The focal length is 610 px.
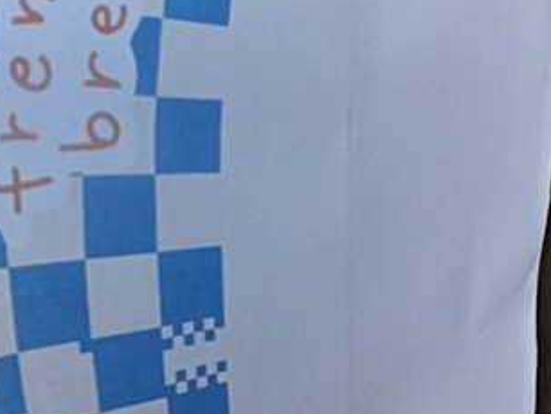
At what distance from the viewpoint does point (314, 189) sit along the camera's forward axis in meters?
0.116

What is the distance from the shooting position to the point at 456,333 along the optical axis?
0.152 metres

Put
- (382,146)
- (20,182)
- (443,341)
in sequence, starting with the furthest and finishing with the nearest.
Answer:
(443,341) → (382,146) → (20,182)

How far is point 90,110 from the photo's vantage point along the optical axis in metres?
0.083

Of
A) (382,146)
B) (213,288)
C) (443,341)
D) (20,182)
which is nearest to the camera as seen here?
(20,182)

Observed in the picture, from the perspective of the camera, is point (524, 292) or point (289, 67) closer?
point (289, 67)

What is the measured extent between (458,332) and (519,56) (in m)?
0.075

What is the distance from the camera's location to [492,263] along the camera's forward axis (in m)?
0.156

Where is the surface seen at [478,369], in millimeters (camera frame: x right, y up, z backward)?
(54, -45, -157)

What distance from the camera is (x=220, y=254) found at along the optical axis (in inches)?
3.98

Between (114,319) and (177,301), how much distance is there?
0.038 feet

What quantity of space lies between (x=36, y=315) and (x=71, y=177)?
2.0 centimetres

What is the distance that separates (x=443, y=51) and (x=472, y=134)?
0.023 meters

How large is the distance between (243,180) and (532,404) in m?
0.122

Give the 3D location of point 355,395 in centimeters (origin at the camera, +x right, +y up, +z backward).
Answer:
(1.7, -4.2, -13.2)

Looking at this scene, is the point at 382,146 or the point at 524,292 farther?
the point at 524,292

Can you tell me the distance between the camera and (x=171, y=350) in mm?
95

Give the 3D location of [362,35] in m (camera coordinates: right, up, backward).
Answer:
(0.017, 0.035, -0.120)

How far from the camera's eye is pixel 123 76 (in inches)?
3.39

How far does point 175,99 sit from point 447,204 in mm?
77

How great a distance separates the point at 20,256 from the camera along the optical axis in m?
0.079

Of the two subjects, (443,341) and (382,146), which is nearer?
(382,146)

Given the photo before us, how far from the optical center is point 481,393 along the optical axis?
0.158 metres
